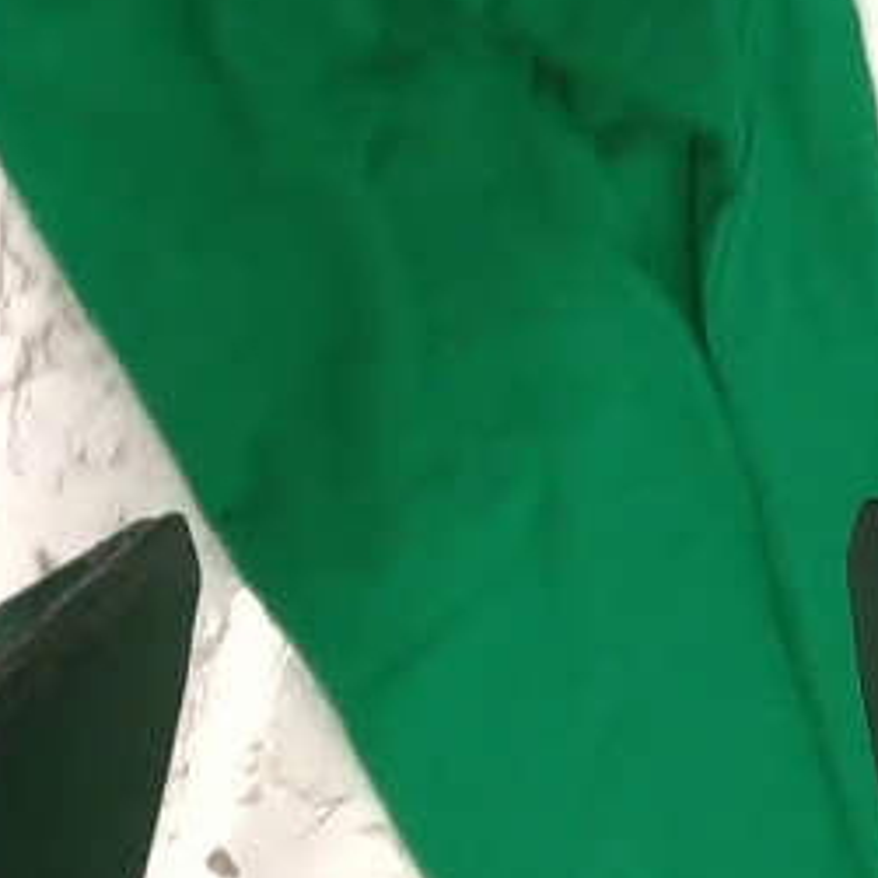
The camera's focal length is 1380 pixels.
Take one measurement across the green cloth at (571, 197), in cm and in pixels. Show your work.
Physical size ≈ 20.9 cm
Endpoints: (171, 439), (854, 27)
Apparent size = √((854 - 171)² + (439 - 27)²) = 798 px
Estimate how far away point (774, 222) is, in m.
0.38
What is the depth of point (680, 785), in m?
0.39
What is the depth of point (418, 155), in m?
0.33
